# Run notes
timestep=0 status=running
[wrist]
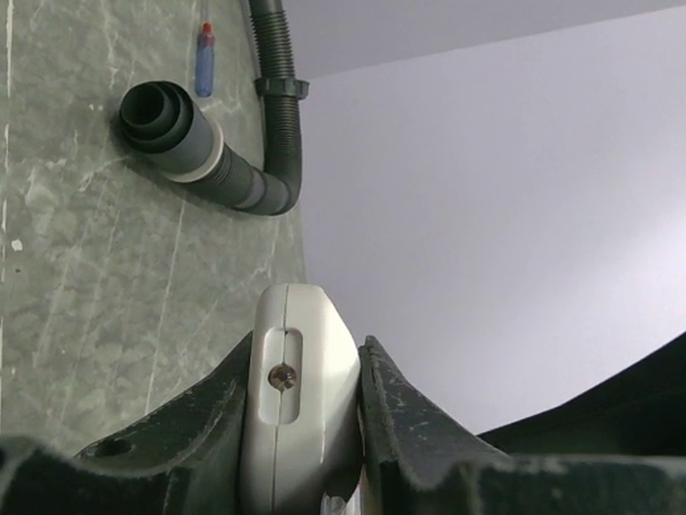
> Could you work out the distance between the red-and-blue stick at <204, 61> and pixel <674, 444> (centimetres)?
about 50.2cm
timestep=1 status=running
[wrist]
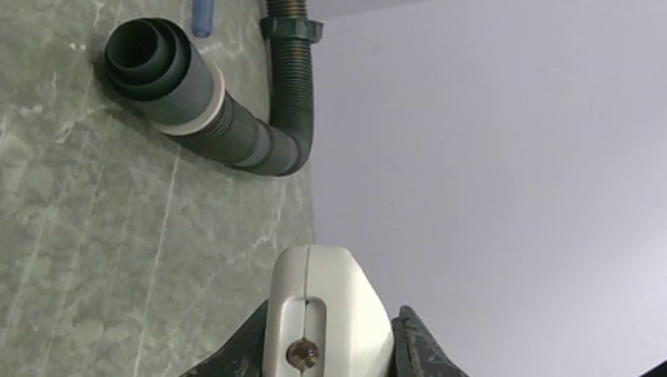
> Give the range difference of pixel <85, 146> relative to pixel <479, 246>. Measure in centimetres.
about -48.7cm
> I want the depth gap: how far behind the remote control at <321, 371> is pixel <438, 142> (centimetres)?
about 81.3cm
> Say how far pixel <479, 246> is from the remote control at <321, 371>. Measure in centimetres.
about 78.5cm
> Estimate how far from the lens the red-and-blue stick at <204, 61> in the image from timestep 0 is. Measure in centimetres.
about 55.1cm
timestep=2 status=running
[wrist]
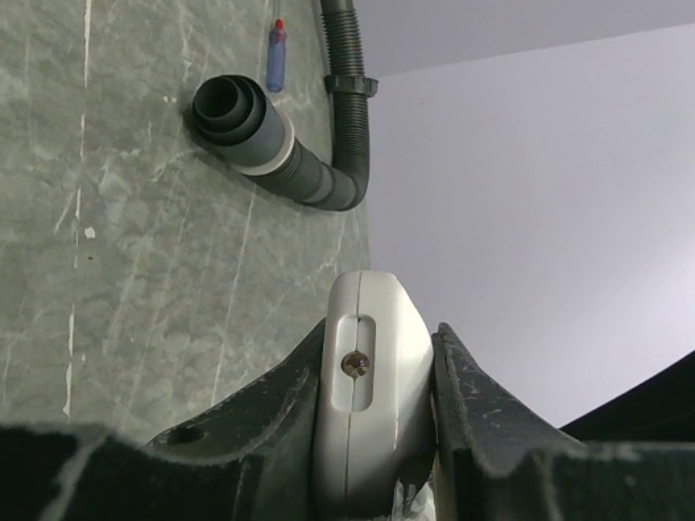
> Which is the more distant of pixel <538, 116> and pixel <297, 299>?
pixel <538, 116>
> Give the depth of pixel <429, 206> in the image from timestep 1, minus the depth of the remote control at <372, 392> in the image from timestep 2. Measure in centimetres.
78.9cm
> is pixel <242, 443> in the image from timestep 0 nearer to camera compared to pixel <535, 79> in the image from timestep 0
yes
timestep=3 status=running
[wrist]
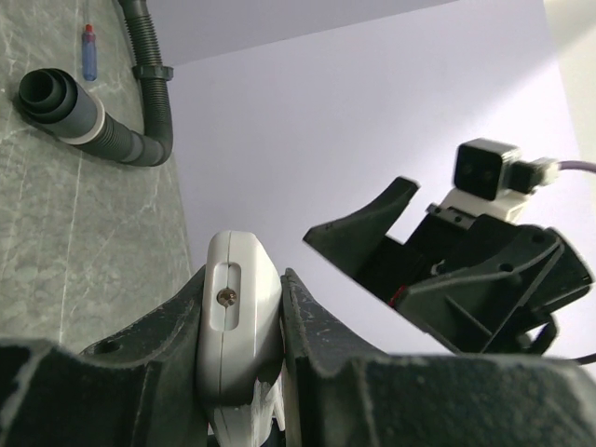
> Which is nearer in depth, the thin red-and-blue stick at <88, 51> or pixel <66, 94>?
pixel <66, 94>
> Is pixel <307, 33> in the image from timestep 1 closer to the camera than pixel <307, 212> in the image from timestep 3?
yes
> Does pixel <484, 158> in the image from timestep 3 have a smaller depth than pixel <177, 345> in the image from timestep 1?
yes
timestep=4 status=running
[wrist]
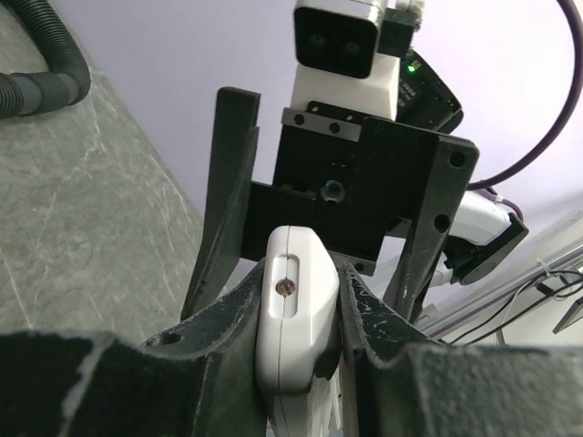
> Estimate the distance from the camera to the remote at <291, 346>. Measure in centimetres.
about 9.2cm
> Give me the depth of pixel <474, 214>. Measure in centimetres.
about 43.0cm
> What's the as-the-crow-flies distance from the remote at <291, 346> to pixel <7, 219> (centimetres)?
about 38.8cm
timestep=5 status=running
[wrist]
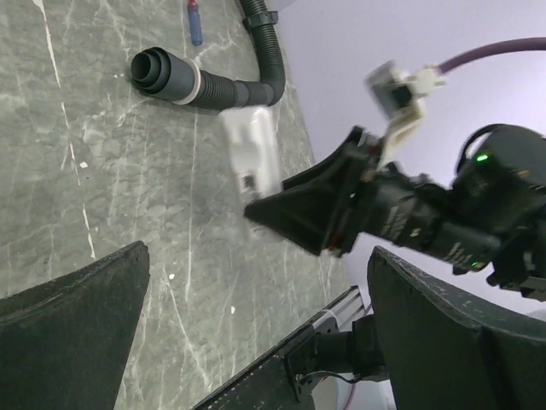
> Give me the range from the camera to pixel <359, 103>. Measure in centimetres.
about 84.4cm
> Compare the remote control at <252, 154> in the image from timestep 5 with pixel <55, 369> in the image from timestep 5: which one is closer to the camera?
pixel <55, 369> in the image from timestep 5
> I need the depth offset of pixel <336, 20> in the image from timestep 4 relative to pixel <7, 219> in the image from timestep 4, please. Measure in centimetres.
about -19.7cm
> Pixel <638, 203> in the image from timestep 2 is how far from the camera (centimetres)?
about 81.8cm
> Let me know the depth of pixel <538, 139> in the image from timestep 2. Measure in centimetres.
about 88.4cm
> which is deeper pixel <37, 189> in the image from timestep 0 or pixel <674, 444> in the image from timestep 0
pixel <37, 189> in the image from timestep 0
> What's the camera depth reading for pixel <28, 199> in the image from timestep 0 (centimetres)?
about 29.1cm
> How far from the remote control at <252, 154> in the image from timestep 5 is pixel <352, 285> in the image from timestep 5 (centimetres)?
about 61.4cm
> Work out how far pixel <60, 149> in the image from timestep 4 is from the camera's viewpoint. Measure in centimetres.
about 51.5cm
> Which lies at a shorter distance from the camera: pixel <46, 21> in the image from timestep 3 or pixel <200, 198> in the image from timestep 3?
pixel <46, 21> in the image from timestep 3
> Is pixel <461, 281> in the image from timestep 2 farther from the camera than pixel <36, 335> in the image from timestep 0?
yes
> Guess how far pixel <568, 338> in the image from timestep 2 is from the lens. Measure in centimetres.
about 80.2cm
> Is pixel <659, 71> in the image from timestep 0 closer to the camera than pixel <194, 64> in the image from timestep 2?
no
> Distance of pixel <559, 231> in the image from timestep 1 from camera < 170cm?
yes
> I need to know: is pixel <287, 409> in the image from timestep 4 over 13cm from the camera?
no
